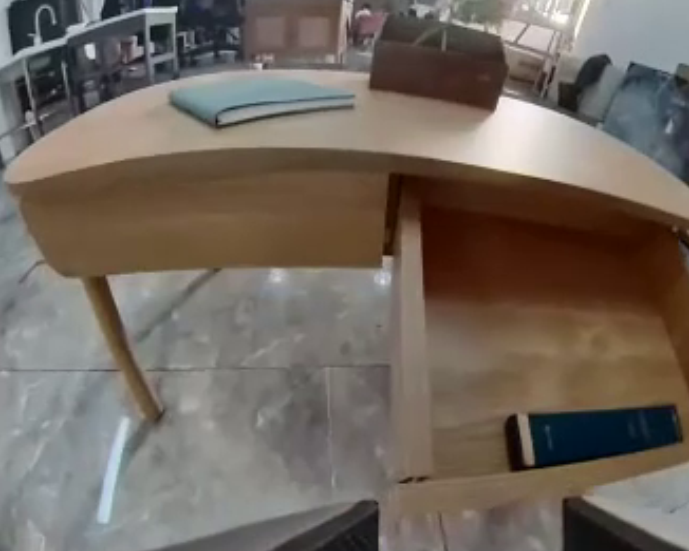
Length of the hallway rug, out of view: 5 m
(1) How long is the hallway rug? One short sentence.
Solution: The hallway rug is 5 m long.
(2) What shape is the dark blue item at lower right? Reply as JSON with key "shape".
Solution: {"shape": "rectangular"}
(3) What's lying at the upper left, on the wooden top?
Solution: A teal book or notebook
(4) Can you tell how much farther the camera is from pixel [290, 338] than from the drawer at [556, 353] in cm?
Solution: 43 centimetres
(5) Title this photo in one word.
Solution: Desk
